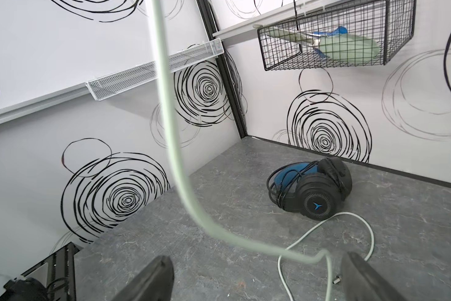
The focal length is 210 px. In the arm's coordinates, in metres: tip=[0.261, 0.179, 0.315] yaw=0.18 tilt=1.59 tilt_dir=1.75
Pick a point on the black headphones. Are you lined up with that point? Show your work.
Black headphones: at (321, 179)
Spot straight below the gripper: below the image
Error right in the image ≈ 0.103 m
Error up in the image ≈ 0.308 m
Image right, in the arm's axes = (cos(yaw), sin(yaw)) = (cos(0.18), sin(0.18)) = (0.984, 0.179)
Image up, in the arm's axes = (-sin(yaw), cos(yaw)) = (-0.179, 0.984)
Move = error right × image right + error up × image up = 0.103 × (0.984, 0.179) + 0.308 × (-0.179, 0.984) = (0.046, 0.322) m
New position = tip + move = (0.261, 0.179) + (0.046, 0.322) = (0.307, 0.501) m
Length of the move = √(0.046² + 0.322²) = 0.325 m
Lined up (within 0.02 m)? 0.325 ≥ 0.02, so no
